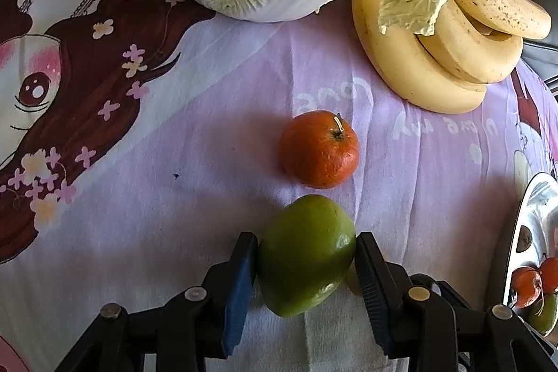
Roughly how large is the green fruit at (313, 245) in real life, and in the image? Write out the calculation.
Real size: about 4.9 cm
Endpoints: (261, 294), (347, 214)
Size in pixels = sqrt((347 - 261)^2 + (294 - 214)^2) = 117 px
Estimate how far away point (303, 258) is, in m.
0.105
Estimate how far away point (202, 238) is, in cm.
11.8
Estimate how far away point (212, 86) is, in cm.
13.4
